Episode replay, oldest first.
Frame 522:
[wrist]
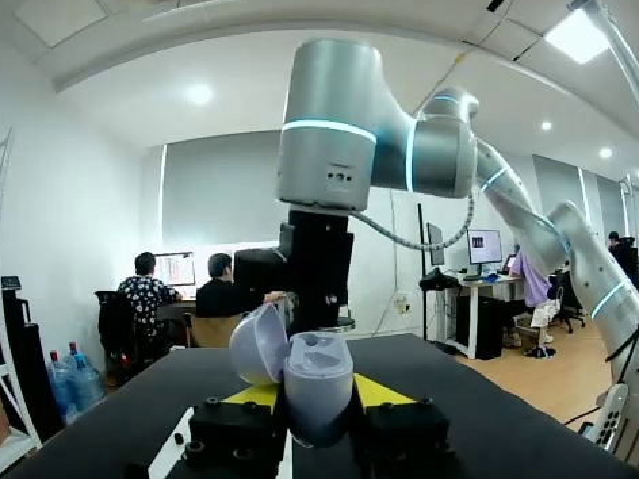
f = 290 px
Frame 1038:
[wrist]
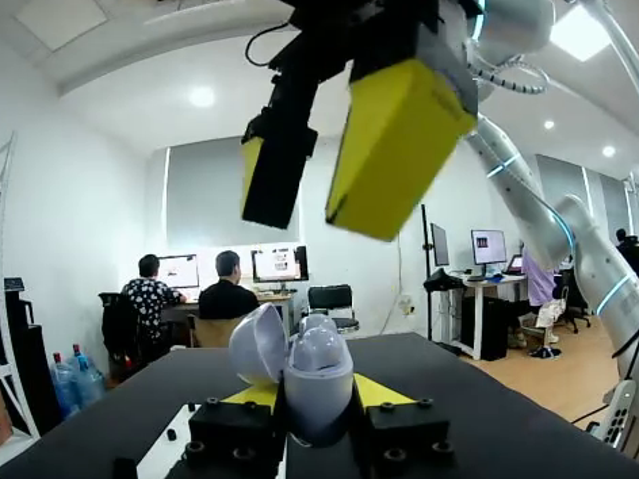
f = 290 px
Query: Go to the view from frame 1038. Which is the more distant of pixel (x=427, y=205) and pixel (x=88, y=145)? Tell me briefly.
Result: Looks like pixel (x=427, y=205).
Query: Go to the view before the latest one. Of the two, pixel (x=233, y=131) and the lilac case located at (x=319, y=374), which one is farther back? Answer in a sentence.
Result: Pixel (x=233, y=131) is farther.
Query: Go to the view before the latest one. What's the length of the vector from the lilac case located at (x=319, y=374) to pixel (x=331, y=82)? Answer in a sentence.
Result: My estimate is 0.24 metres.
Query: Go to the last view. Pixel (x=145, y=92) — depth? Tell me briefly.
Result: Approximately 1.84 metres.
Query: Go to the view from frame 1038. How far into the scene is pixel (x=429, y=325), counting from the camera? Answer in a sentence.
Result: Pixel (x=429, y=325) sits about 2.50 metres away.
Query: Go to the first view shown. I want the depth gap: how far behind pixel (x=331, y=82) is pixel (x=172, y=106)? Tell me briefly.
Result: By about 1.97 metres.
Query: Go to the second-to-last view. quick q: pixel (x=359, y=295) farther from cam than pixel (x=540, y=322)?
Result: Yep.
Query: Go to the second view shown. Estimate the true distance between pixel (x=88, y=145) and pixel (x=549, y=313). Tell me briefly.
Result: About 4.25 metres, straight-line.
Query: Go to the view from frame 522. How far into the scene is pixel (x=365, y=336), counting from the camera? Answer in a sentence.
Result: I'd estimate 2.89 metres.
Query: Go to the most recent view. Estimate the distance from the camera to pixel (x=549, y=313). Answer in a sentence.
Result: It's about 1.70 metres away.
